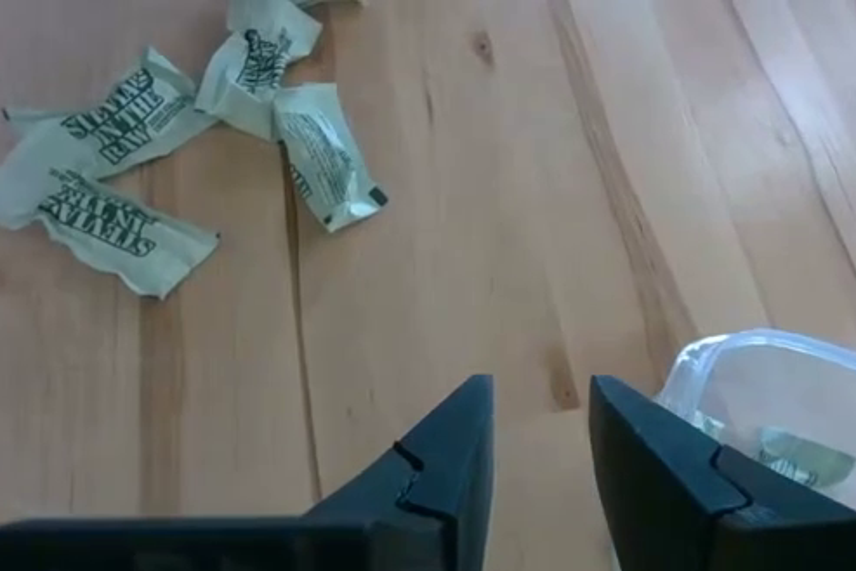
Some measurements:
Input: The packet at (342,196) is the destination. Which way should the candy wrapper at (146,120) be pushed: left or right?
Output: right
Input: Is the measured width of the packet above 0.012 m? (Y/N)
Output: Y.
